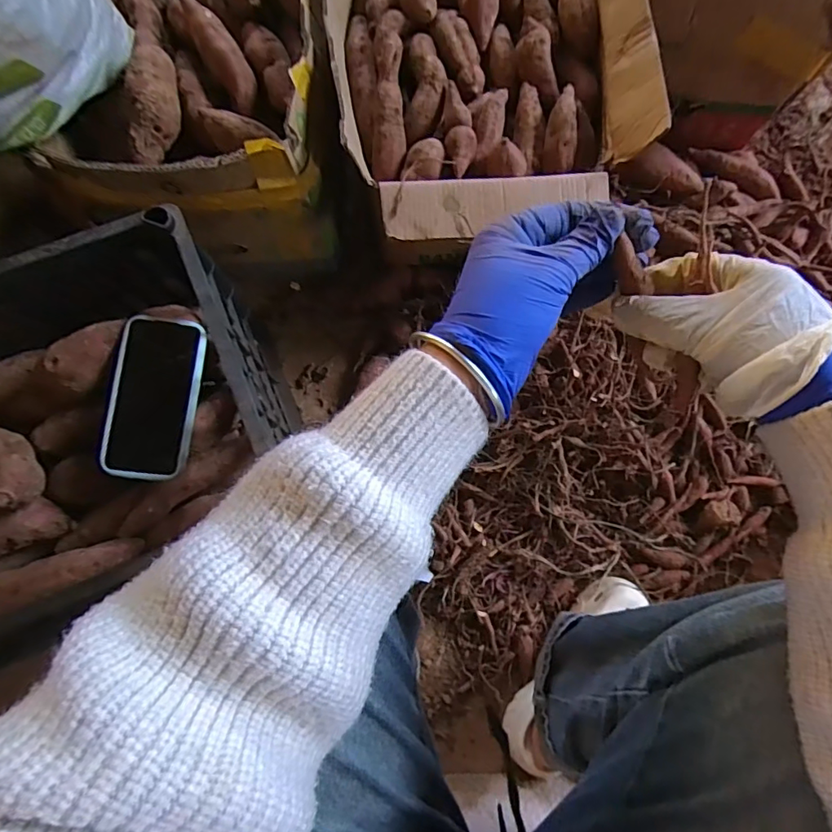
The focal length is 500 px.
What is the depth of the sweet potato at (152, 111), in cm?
61.6
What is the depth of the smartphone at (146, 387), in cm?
53.6
